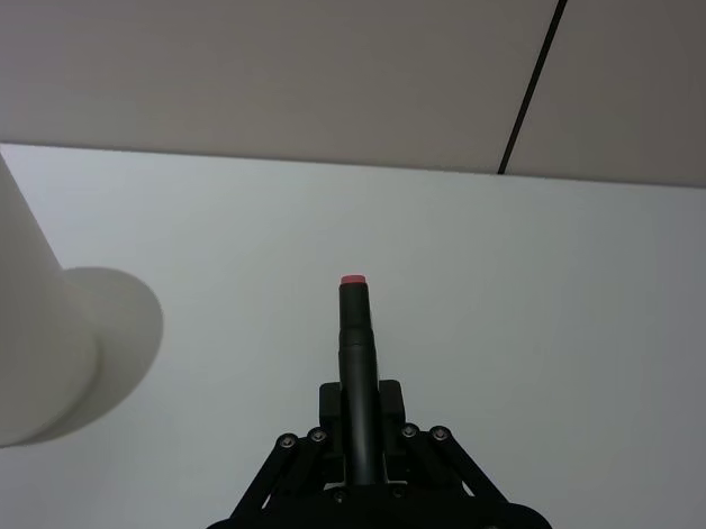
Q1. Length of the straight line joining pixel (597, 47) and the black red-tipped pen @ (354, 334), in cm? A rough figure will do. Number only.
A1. 20

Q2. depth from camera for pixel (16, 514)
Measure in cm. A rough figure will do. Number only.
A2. 17

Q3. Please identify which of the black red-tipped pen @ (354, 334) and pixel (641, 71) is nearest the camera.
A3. black red-tipped pen @ (354, 334)

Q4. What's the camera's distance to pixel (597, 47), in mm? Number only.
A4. 235

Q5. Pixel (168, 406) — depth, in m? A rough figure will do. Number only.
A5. 0.20

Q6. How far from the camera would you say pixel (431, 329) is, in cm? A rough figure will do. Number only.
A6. 23

